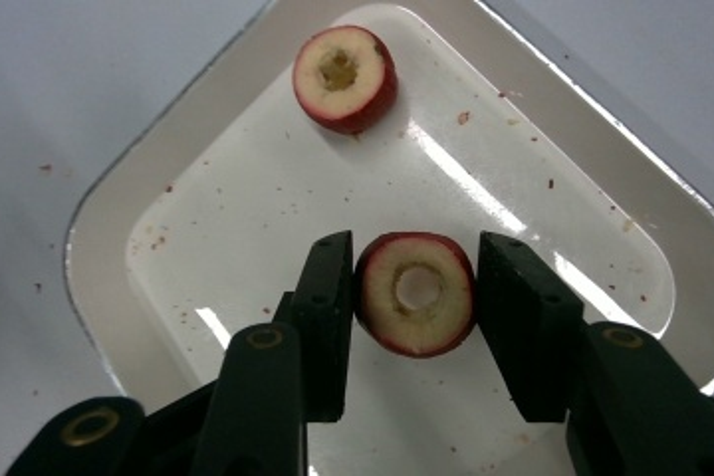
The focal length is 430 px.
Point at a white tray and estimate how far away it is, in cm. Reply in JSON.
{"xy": [237, 183], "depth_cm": 14.3}
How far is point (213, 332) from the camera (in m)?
0.140
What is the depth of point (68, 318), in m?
0.160
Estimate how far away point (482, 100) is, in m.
0.125
